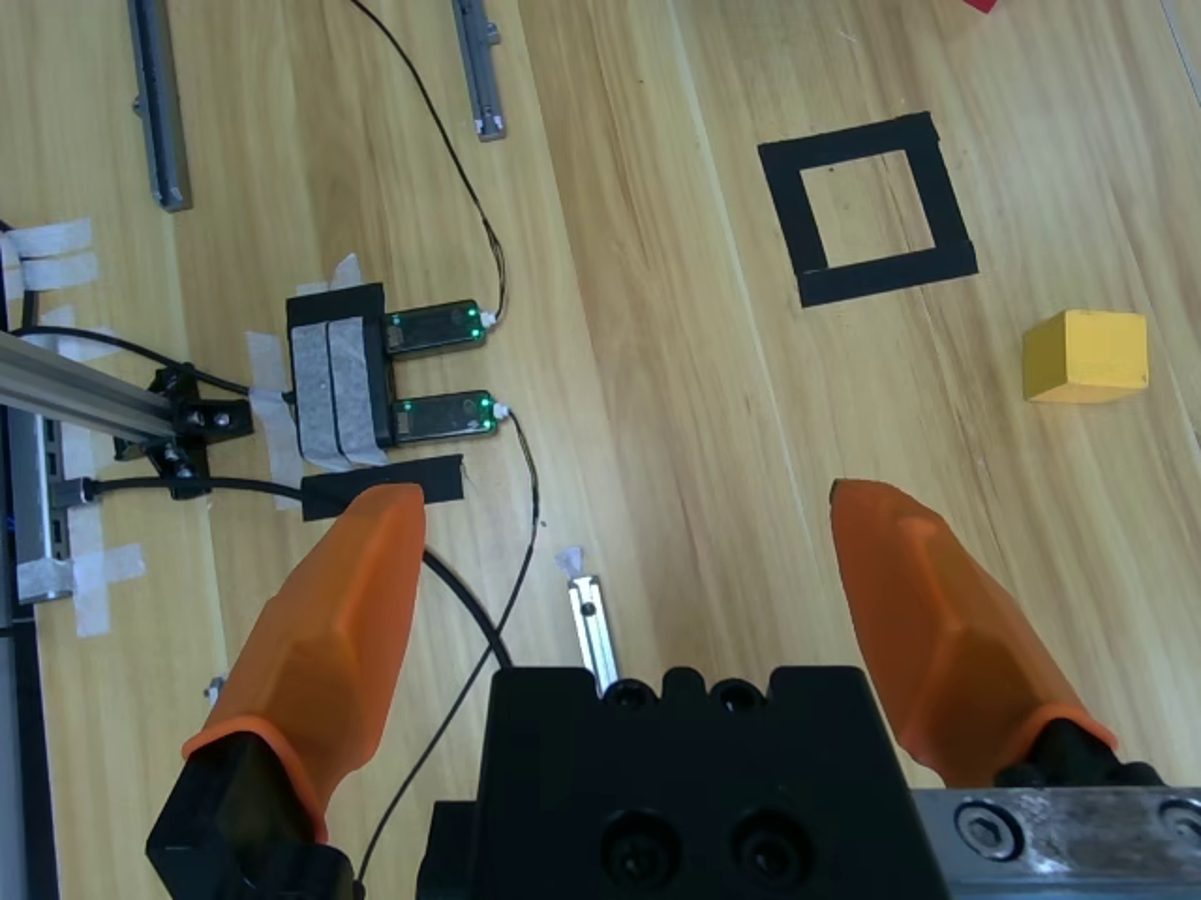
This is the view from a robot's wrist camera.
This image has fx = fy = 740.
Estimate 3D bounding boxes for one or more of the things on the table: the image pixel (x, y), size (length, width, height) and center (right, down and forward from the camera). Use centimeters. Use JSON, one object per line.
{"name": "yellow cube", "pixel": [1076, 355], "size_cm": [4.6, 4.2, 3.9], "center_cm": [24.9, -4.5, 38.2]}

